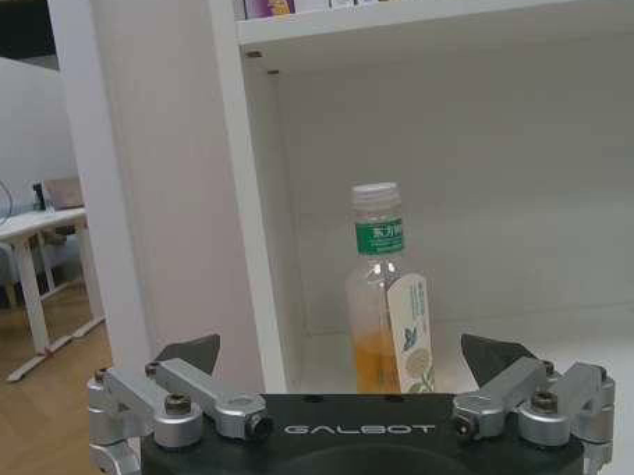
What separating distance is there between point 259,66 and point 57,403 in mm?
2343

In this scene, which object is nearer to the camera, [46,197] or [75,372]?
[75,372]

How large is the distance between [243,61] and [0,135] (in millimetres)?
5246

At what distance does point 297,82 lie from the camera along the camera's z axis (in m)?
0.65

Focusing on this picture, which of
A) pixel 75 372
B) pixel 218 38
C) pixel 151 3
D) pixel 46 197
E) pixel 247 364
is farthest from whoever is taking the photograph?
pixel 46 197

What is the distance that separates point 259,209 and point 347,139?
0.848 feet

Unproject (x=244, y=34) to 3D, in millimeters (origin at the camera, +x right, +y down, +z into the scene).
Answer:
(-56, -157, 418)

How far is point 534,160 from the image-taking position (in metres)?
0.66

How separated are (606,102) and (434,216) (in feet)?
0.80

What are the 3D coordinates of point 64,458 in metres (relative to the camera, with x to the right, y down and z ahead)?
(-0.894, 0.785, 1.949)

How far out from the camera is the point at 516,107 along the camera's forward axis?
0.65 metres

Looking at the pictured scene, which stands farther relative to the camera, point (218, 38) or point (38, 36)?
point (38, 36)

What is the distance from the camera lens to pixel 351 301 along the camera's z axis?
48.3cm

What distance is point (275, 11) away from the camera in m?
0.47

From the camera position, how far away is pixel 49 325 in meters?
3.56

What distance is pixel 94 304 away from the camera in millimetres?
3512

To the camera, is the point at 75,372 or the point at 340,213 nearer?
the point at 340,213

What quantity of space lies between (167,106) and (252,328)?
0.30 m

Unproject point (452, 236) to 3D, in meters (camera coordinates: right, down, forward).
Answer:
(0.168, -0.002, 0.684)

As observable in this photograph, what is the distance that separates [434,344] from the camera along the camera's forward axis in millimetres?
638

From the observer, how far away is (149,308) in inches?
28.67

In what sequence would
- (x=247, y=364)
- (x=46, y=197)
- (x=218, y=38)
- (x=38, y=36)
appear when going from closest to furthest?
(x=218, y=38) < (x=247, y=364) < (x=46, y=197) < (x=38, y=36)

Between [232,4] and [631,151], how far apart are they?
0.51 metres
